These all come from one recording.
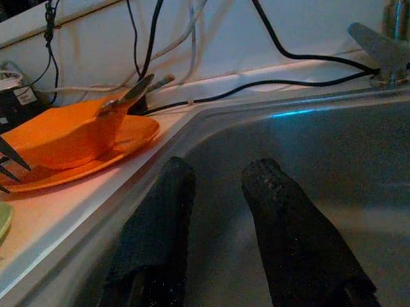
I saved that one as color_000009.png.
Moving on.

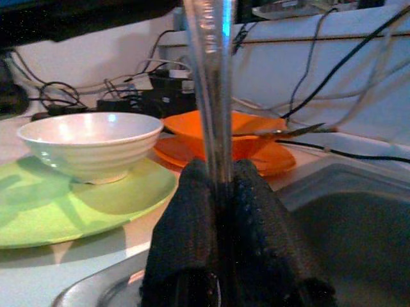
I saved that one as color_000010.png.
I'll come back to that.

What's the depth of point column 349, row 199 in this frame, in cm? 32.8 centimetres.
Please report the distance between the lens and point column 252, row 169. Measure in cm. 8.4 centimetres.
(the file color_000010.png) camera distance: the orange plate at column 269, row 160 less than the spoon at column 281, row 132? No.
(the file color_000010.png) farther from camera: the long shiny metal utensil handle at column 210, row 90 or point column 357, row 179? Point column 357, row 179.
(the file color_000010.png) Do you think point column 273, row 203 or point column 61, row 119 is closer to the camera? Point column 273, row 203.
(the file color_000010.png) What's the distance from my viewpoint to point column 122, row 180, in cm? 30.8 centimetres.
